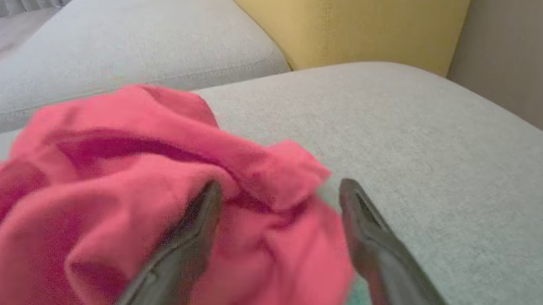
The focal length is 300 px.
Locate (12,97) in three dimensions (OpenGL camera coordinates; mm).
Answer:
(-398, 84, -456)

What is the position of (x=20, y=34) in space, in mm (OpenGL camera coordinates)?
(-1817, 855, -2152)

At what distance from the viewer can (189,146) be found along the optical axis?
5.68 inches

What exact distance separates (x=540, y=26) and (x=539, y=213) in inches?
16.80

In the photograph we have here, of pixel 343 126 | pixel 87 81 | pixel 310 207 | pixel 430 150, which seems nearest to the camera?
pixel 310 207

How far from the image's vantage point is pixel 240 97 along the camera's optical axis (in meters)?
0.348

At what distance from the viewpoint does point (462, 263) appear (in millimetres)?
159

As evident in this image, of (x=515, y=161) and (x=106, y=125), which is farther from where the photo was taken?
(x=515, y=161)

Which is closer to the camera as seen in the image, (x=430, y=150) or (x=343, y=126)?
(x=430, y=150)

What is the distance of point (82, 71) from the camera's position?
19.17 inches

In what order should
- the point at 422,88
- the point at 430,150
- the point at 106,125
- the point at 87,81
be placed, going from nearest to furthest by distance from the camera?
the point at 106,125
the point at 430,150
the point at 422,88
the point at 87,81

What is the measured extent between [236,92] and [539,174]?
0.972ft

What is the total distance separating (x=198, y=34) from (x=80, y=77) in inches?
8.56

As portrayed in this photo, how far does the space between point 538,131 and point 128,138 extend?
334 millimetres

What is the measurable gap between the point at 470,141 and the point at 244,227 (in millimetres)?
209

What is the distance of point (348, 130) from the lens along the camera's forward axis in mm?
271

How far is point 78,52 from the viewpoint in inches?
20.88

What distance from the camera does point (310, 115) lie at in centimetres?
30.0

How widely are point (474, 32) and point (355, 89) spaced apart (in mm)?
367

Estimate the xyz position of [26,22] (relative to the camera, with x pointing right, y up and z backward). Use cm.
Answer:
(-201.4, 107.1, -244.9)

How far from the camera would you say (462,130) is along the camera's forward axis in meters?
0.260

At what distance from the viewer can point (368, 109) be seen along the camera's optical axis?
300 mm
